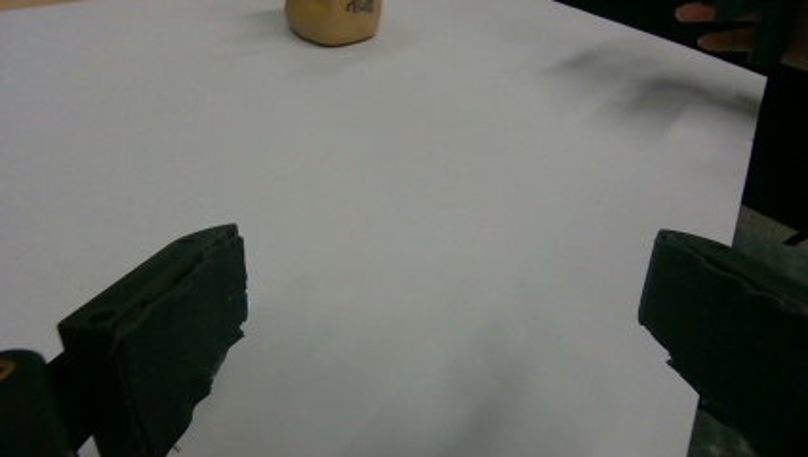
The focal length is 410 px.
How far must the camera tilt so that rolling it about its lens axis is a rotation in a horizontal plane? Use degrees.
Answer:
47 degrees
